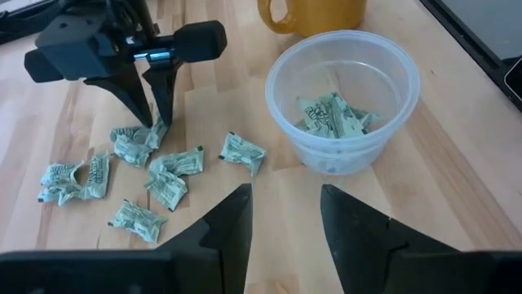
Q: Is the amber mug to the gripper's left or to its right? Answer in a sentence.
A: Aligning the TCP with the amber mug requires a shift to the right.
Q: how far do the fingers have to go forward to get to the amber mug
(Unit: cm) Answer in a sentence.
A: Counting only the direction the gripper points, the amber mug is ahead of the jaw tips by 24.2 centimetres.
